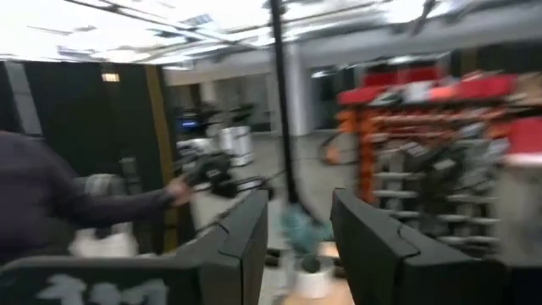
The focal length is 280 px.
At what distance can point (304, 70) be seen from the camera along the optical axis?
5.387m

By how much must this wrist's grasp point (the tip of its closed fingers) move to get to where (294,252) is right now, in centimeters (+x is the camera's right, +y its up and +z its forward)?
(5.7, -27.2, 70.2)

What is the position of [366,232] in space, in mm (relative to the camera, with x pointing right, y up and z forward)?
(25, -21, 74)

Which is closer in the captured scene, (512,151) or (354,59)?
(512,151)

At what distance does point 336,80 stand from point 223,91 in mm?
2131

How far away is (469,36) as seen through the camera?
4204 millimetres

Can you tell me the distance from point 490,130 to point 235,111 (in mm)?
3903

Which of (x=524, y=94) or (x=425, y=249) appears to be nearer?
(x=425, y=249)

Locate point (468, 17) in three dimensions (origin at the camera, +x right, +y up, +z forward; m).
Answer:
(3.029, 2.102, 4.177)

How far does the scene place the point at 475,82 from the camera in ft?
6.667

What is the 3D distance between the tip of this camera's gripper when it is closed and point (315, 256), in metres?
0.730

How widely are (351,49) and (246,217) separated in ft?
18.070

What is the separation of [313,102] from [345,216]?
5480 mm

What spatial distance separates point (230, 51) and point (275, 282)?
4.906 m

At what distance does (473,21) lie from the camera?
13.618 feet

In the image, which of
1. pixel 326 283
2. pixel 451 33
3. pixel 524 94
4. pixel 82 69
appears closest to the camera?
pixel 326 283

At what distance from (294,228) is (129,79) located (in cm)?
90.6

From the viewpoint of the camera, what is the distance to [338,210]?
3.74 inches

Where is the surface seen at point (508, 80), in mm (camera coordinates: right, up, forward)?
(1717, 538, 1970)

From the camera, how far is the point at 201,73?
510.6 centimetres

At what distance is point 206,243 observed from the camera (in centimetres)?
6.5

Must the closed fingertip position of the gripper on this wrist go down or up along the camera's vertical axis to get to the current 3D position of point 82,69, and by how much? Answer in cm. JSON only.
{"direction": "up", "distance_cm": 38.4}

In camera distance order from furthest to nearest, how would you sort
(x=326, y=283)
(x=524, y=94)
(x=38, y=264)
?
(x=524, y=94), (x=326, y=283), (x=38, y=264)

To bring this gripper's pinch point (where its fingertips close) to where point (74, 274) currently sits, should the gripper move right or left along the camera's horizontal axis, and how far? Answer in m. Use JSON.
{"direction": "left", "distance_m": 0.036}

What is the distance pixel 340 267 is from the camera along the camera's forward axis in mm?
810

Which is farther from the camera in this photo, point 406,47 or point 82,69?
point 406,47

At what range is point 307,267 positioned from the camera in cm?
77.4
